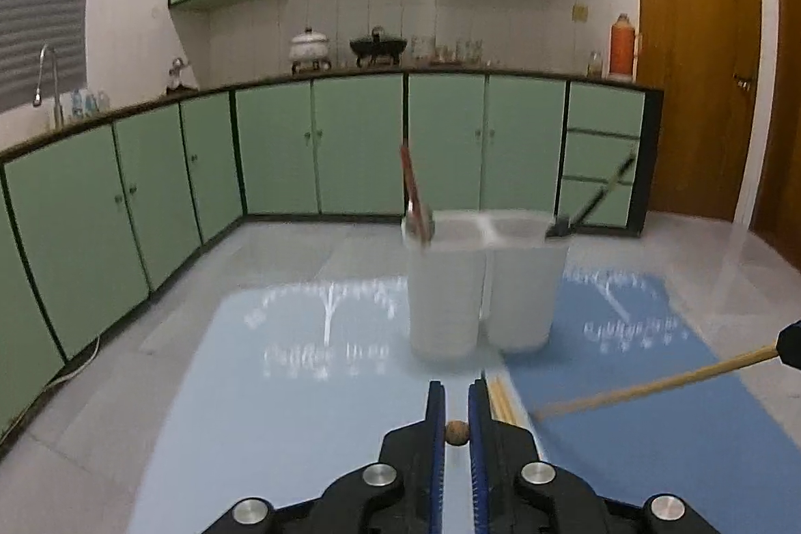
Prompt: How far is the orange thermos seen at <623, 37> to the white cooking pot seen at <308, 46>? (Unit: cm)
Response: 160.0 centimetres

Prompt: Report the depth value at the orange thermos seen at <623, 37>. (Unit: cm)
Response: 165.8 centimetres

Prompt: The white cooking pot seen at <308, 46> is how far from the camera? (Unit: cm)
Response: 186.0 centimetres

